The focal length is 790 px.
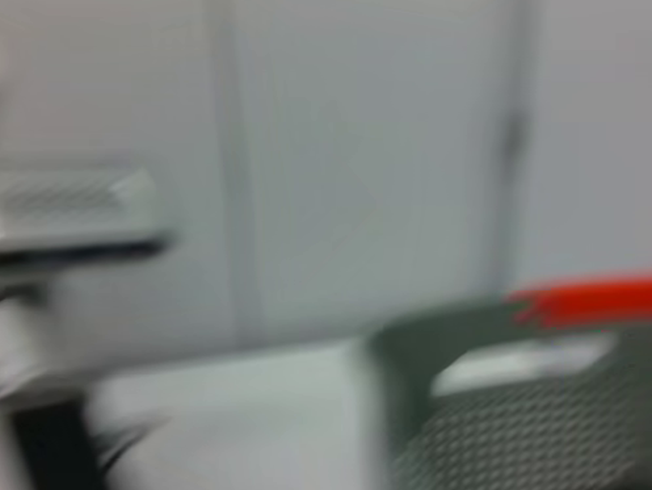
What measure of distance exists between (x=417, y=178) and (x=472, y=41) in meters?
0.13

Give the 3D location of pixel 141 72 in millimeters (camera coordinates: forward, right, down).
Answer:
(653, -151, -140)

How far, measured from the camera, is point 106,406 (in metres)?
0.66

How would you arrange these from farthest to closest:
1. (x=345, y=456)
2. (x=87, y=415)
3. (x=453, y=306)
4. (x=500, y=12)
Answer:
1. (x=500, y=12)
2. (x=345, y=456)
3. (x=453, y=306)
4. (x=87, y=415)

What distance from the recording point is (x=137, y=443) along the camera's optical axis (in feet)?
2.01

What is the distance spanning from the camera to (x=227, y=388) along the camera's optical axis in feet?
2.23

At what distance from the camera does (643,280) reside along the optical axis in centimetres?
46.1

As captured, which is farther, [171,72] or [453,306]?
[171,72]

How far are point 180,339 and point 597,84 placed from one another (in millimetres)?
448

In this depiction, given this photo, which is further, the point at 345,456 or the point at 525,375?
the point at 345,456

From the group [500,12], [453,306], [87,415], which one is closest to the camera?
[87,415]

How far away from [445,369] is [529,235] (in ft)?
1.25

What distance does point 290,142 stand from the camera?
0.71 m

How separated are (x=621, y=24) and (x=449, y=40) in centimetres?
14.3

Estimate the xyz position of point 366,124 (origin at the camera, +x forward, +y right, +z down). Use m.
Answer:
(0.715, 0.036, -0.108)

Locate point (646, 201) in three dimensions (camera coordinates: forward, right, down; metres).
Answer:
(0.789, 0.311, -0.042)

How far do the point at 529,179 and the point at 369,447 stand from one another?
314 millimetres

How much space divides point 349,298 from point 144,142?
0.833 ft

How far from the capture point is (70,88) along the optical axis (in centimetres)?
64.5

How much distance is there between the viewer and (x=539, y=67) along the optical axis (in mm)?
714

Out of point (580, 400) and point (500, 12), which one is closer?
point (580, 400)

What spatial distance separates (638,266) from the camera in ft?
2.71

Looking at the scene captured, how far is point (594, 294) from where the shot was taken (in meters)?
0.46
